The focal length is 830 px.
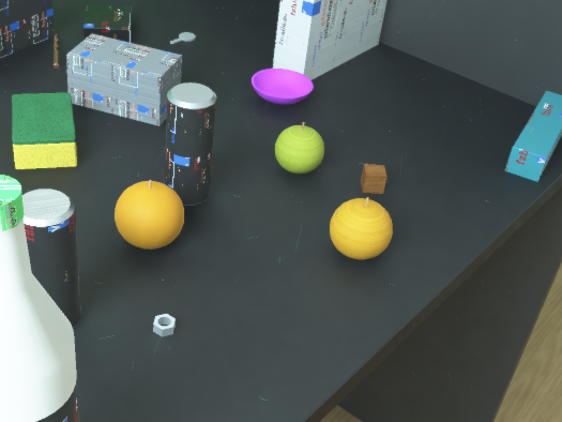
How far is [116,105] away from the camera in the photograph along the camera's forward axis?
1085 mm

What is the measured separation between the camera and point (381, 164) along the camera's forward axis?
42.05 inches

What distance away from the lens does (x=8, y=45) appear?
118.6cm

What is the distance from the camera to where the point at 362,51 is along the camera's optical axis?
1.320 m

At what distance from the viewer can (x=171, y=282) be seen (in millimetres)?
845

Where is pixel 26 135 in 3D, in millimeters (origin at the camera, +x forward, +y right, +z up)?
(958, -296, 88)

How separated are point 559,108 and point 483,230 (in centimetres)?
28.6

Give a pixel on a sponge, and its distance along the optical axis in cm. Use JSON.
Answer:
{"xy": [43, 131], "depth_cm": 97.0}

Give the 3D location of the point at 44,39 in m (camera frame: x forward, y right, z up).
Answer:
(1.241, -0.355, 0.257)

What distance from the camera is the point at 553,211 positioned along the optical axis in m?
1.293

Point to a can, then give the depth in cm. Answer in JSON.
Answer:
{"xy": [190, 141], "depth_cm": 89.5}

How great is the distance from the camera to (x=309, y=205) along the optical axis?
0.980 metres

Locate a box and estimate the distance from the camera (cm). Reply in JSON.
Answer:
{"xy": [3, 14], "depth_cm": 115.6}

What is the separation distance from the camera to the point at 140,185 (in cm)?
86.0

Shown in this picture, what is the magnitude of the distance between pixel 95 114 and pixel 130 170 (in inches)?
5.48
